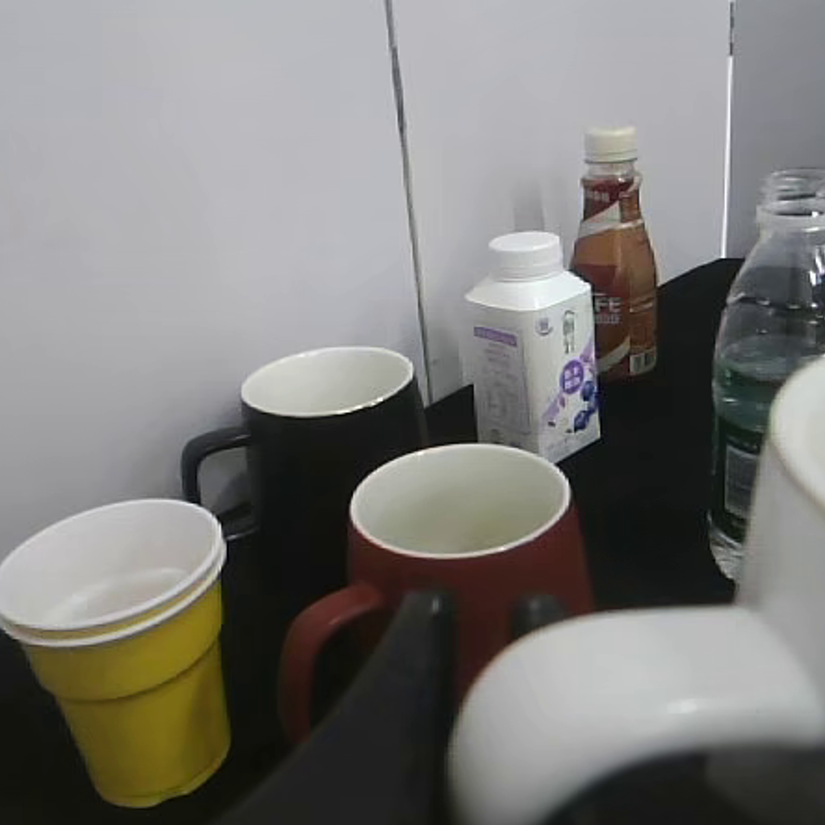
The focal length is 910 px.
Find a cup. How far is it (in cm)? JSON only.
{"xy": [472, 521], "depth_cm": 35.8}
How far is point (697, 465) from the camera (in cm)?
50.1
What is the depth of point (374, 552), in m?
0.293
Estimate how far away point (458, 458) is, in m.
0.355
